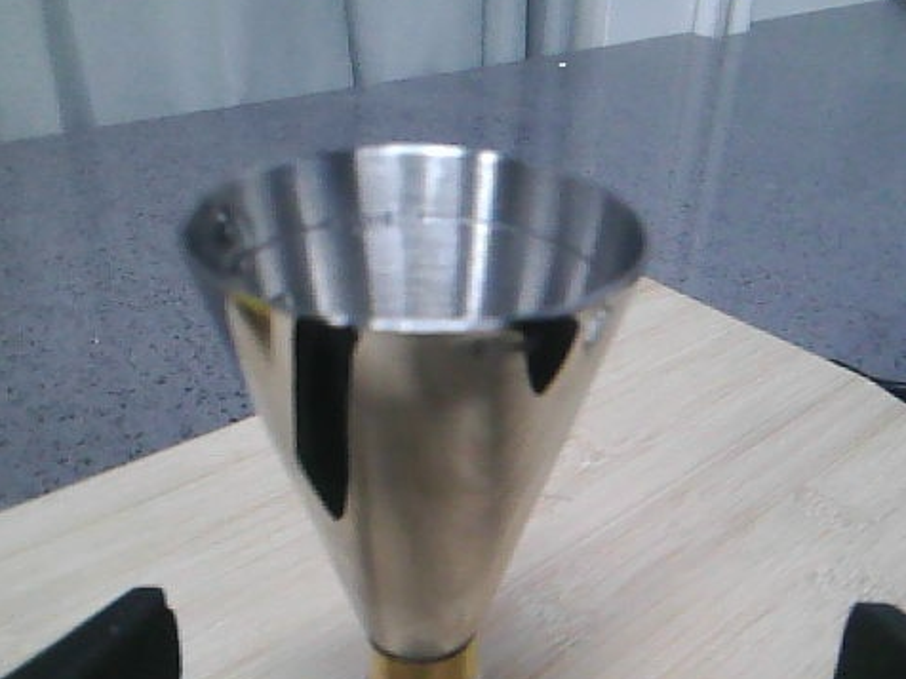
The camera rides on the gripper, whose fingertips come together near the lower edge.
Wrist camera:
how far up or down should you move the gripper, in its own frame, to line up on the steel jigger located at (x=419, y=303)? Up by 43 millimetres.
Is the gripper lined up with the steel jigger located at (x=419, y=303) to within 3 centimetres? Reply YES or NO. NO.
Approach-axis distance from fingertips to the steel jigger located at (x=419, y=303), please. ~11 millimetres.
